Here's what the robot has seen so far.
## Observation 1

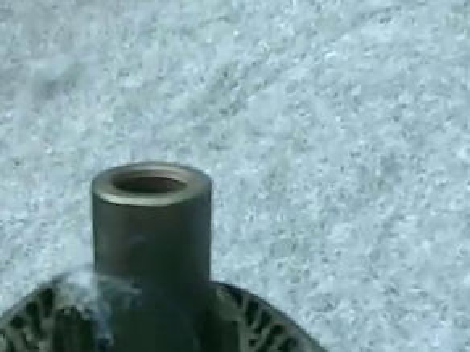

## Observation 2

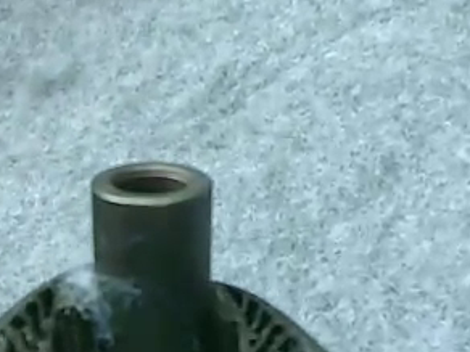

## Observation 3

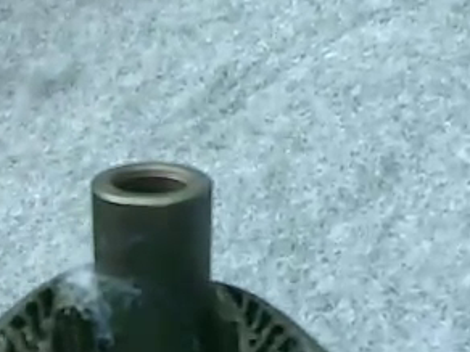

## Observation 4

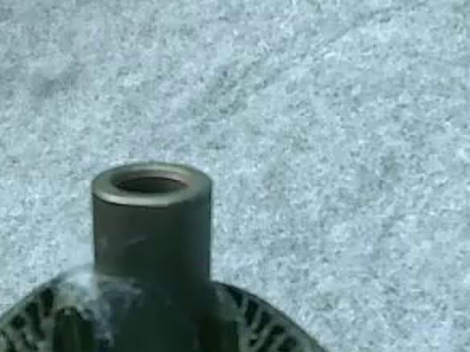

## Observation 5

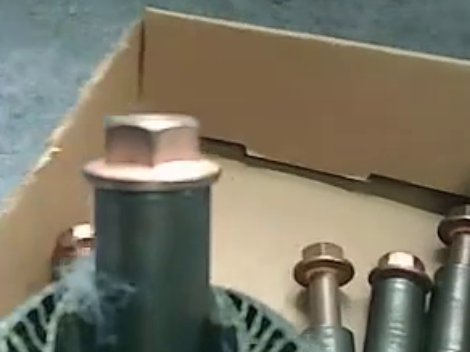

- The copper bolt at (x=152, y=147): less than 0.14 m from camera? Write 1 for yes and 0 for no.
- 1
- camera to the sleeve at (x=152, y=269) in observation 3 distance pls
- 0.101 m
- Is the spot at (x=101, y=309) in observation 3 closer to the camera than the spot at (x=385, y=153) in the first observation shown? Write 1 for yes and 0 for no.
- 1
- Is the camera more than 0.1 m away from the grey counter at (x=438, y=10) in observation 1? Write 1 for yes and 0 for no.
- 1
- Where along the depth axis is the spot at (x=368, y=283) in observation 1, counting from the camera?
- 0.179 m
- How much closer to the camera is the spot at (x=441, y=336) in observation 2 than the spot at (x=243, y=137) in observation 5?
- 0.121 m
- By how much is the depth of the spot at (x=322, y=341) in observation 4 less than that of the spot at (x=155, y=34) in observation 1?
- 0.038 m
